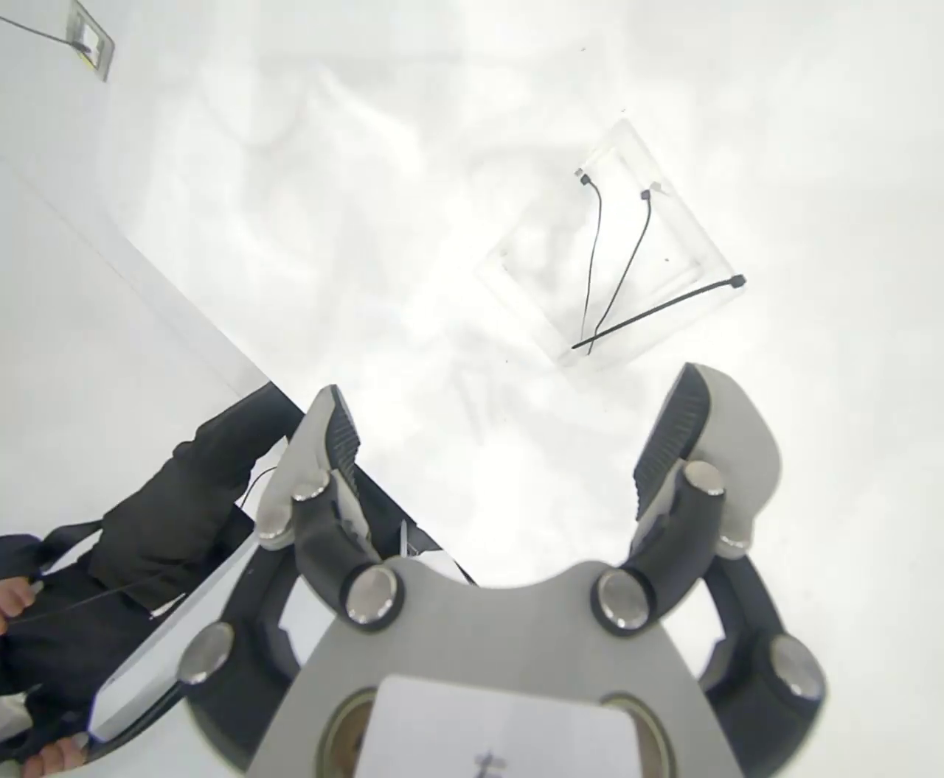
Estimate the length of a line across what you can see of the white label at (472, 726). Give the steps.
Physical size ~ 3.7 cm
Edge pixels: (368, 726), (634, 726)
Apparent size = 634 - 368 = 266 px
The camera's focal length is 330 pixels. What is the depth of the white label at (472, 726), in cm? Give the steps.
Distance from the camera = focal length * physical size / apparent size = 330 * 3.7 / 266 = 4.6 cm
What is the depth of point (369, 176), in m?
0.204
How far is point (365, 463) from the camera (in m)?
0.306
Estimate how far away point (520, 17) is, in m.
0.159
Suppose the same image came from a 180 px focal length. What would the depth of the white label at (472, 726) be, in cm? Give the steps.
Distance from the camera = focal length * physical size / apparent size = 180 * 3.7 / 266 = 2.5 cm
